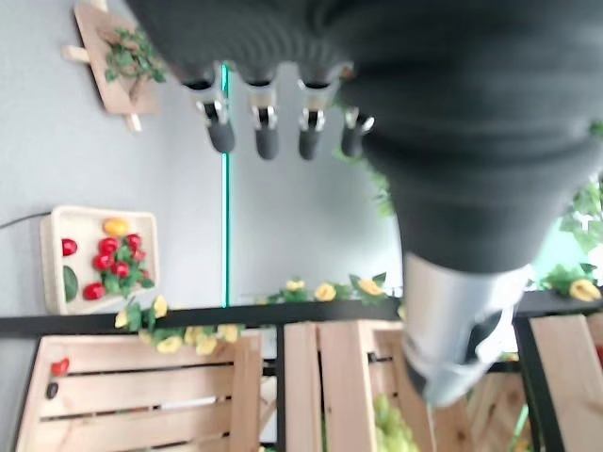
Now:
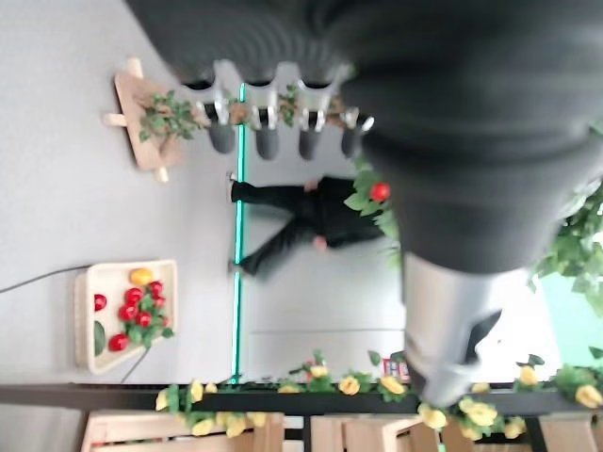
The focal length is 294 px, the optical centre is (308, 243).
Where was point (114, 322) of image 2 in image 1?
[88, 270]
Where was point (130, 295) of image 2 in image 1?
[104, 244]
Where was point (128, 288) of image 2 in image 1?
[102, 238]
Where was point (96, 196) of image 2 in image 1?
[59, 136]
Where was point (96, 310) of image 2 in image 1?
[65, 254]
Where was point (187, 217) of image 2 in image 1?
[166, 173]
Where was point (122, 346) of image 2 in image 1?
[98, 295]
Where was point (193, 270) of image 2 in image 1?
[175, 229]
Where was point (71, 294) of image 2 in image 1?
[36, 238]
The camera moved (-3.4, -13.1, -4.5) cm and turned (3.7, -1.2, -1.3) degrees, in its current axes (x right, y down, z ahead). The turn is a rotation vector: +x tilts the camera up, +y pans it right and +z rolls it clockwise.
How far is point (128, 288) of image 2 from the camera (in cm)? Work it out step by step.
Same point in image 1: (102, 238)
Lens distortion: small
With the camera's turn undone = (102, 238) rotated by (-3.7, 1.2, 1.3) degrees = (111, 252)
Parallax in y = 252 − 288 = -36 px
Pixels from centre = 252 − 243 = 9 px
Depth = (focal length × move down − pixels from centre × move ahead) / parallax = (294 × (-13.1) − 9 × (-4.5)) / (-36) = (-3851.4 − (-40.5)) / (-36) = -3810.9 / (-36) = 105.9 cm
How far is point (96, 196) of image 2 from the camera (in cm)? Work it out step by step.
Same point in image 1: (59, 136)
Lens distortion: small
With the camera's turn undone = (59, 136) rotated by (-3.7, 1.2, 1.3) degrees = (77, 153)
Parallax in y = 153 − 196 = -43 px
Pixels from centre = 153 − 243 = -90 px
Depth = (focal length × move down − pixels from centre × move ahead) / parallax = (294 × (-13.1) − (-90) × (-4.5)) / (-43) = (-3851.4 − 405) / (-43) = -4256.4 / (-43) = 99.0 cm
